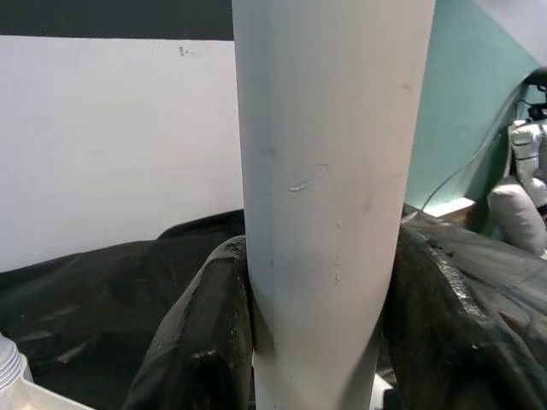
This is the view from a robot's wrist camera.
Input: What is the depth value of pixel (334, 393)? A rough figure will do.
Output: 80 millimetres
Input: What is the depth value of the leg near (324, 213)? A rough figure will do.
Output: 63 millimetres
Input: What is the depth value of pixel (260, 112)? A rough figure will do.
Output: 62 millimetres
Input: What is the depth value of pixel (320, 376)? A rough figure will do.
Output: 77 millimetres
